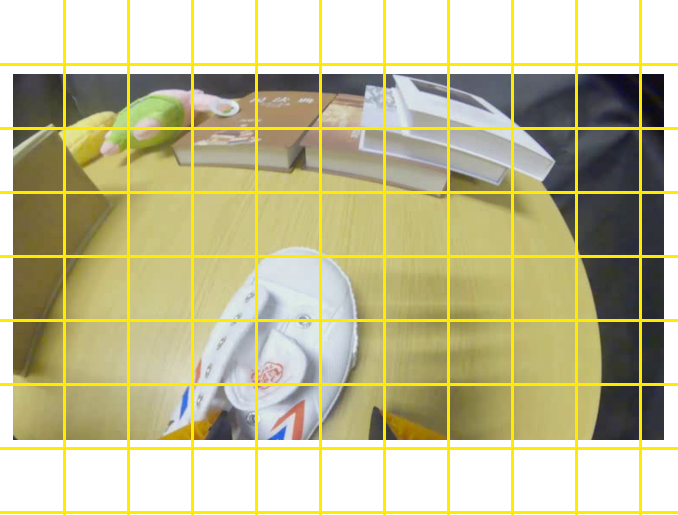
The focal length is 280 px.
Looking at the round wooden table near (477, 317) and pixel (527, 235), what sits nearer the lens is the round wooden table near (477, 317).
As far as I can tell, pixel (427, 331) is 21 centimetres from the camera.
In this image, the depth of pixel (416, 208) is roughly 29 centimetres.
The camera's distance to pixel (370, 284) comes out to 23 centimetres.
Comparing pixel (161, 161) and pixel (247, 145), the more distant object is pixel (161, 161).
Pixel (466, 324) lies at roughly 21 centimetres from the camera.
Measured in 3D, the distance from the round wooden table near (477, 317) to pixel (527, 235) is 17 centimetres.
